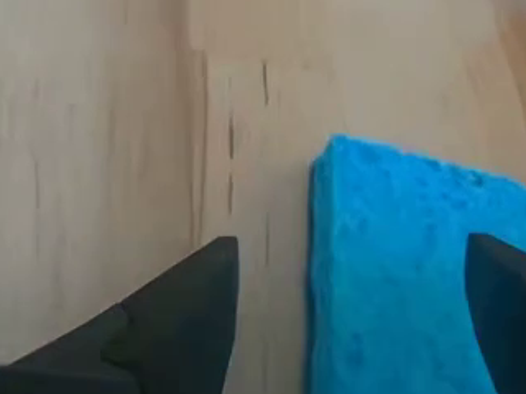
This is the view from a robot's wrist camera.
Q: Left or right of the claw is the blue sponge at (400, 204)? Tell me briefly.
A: right
